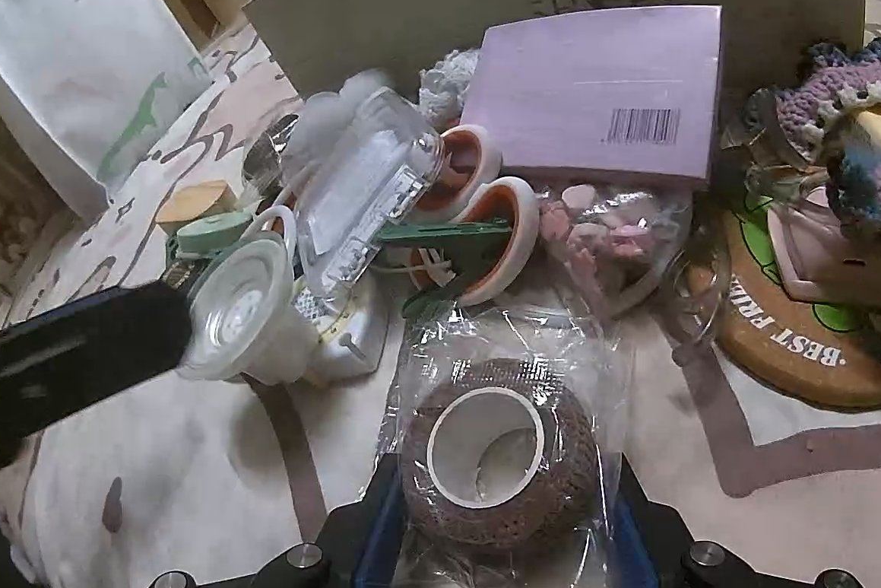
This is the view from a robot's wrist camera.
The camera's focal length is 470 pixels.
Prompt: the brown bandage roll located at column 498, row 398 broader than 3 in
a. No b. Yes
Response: a

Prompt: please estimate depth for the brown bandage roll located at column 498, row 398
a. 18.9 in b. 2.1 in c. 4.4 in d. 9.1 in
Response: c

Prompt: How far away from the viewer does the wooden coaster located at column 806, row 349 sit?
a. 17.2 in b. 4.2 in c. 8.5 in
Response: b

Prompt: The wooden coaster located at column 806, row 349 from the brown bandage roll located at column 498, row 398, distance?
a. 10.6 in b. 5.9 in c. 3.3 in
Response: c

